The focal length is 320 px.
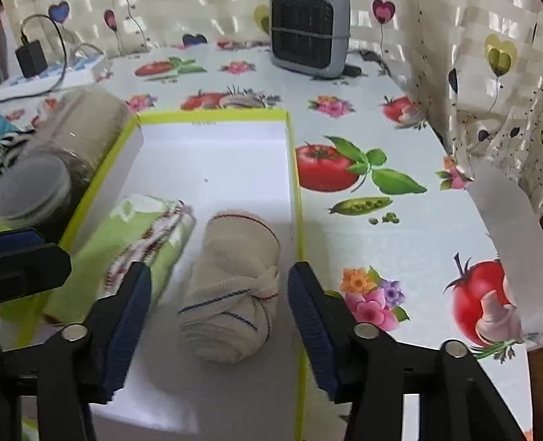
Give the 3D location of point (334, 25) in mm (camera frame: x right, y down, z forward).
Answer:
(79, -210, 301)

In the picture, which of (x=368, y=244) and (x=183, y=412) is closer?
(x=183, y=412)

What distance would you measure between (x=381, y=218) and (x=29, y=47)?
53.2 cm

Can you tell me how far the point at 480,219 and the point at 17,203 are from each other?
0.314m

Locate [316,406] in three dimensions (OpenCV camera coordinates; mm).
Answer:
(24, 87, 132)

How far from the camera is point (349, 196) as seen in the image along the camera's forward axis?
8.80 inches

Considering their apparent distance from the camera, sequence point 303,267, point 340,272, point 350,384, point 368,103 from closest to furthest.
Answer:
1. point 350,384
2. point 303,267
3. point 340,272
4. point 368,103

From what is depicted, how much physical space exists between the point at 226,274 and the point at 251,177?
11.1 cm

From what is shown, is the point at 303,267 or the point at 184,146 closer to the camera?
the point at 303,267

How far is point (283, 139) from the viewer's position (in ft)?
0.857

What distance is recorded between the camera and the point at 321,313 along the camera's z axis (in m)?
0.088

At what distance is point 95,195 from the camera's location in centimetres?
18.8

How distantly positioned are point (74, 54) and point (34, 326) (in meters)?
0.508

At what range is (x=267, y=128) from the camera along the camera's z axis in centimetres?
25.5

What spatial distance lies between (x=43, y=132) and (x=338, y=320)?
0.764 feet

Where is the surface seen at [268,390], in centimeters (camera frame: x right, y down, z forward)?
(0.1, 8.0, 13.5)

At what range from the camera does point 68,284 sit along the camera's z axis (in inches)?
5.41

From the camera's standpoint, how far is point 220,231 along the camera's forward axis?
0.150 meters

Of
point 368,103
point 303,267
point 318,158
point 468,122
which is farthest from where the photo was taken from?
point 468,122

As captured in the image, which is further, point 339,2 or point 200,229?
point 339,2

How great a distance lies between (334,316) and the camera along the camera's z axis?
0.286 ft

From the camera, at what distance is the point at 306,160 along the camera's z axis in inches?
9.88

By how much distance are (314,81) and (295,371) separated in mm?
325
